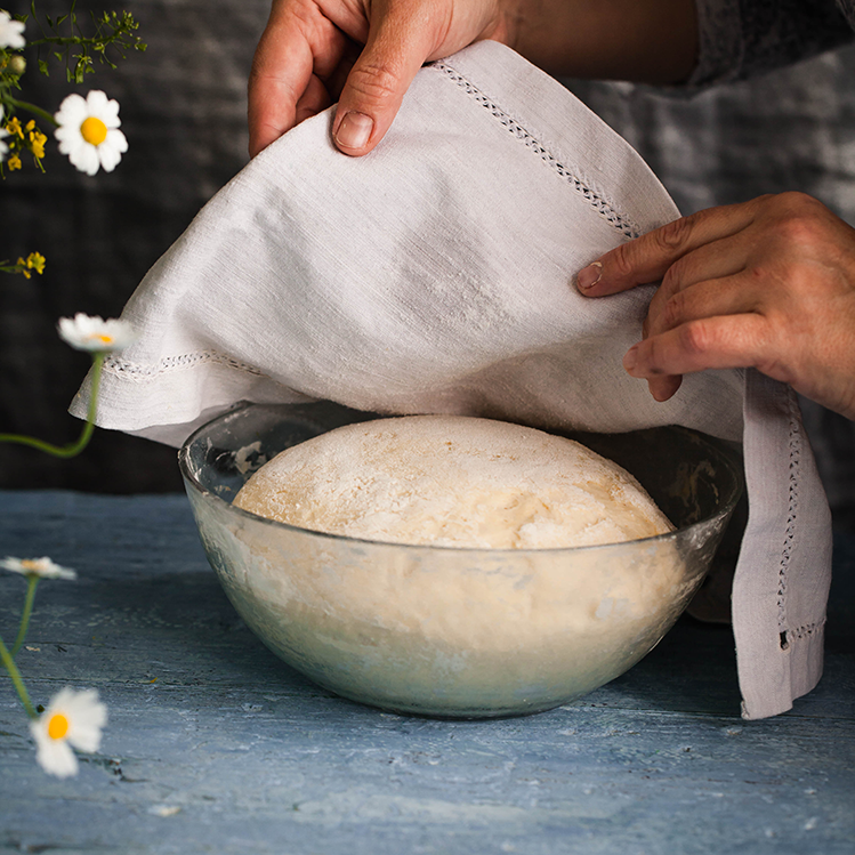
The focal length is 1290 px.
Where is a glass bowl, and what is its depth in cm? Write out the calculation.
Position in the image: (458, 590)
Edges: (211, 563), (695, 586)
Size in the image = sqrt((695 - 211)**2 + (586 - 563)**2) = 485 px
Actual size ~ 19.6 cm
Distance from the camera = focal length * actual size / size in the image = 1290 * 19.6 / 485 = 52.1 cm
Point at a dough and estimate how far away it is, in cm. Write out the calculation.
Position in the image: (451, 590)
Edges: (204, 540), (693, 586)
Size in the image = sqrt((693 - 204)**2 + (586 - 540)**2) = 491 px
Actual size ~ 20.0 cm
Distance from the camera = focal length * actual size / size in the image = 1290 * 20.0 / 491 = 52.5 cm
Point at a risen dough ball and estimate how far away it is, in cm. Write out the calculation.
Position in the image: (453, 488)
Edges: (251, 477), (652, 501)
Size in the image = sqrt((652 - 251)**2 + (501 - 477)**2) = 402 px
Actual size ~ 17.3 cm
Distance from the camera = focal length * actual size / size in the image = 1290 * 17.3 / 402 = 55.5 cm
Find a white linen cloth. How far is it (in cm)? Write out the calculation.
Position in the image: (466, 315)
Edges: (220, 195), (825, 503)
Size in the image = sqrt((825 - 220)**2 + (503 - 195)**2) = 679 px
Actual size ~ 29.6 cm
Distance from the camera = focal length * actual size / size in the image = 1290 * 29.6 / 679 = 56.2 cm
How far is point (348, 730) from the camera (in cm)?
54.2
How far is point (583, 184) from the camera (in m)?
0.561
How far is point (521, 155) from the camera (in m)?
0.564
